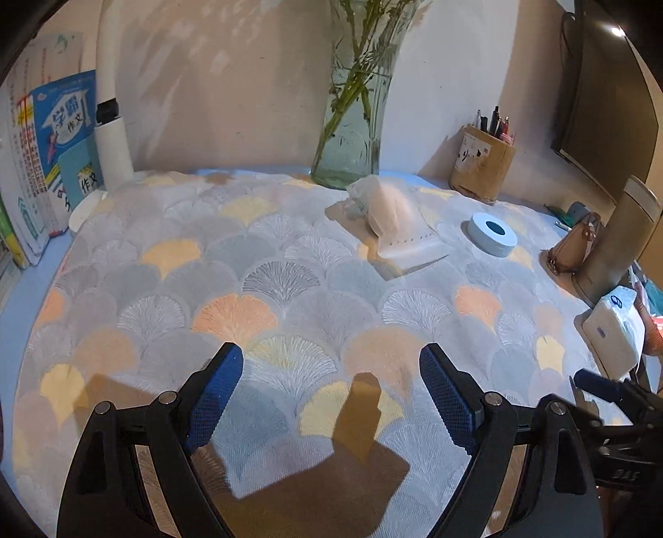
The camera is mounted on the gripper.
<question>distance from the crumpled pale bag at 385,205 to the light-blue tape roll at 493,234, in centimeters? Just the number.</question>
<answer>14.6</answer>
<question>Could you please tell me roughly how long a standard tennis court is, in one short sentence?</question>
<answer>A standard tennis court is about 23.8 metres long.</answer>
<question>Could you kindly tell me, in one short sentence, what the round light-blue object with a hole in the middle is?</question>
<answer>It looks like a roll of tape.</answer>
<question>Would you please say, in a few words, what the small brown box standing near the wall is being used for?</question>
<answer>Holding pens</answer>
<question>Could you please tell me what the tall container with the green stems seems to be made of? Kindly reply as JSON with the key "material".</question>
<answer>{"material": "glass"}</answer>
<question>Who is nearer to the camera, the fan-patterned cloth at 257,265 or the light-blue tape roll at 493,234?</question>
<answer>fan-patterned cloth</answer>
<question>Which is further into the scene, the crumpled pale bag at 385,205 or the cardboard pen holder at 483,164?</question>
<answer>cardboard pen holder</answer>
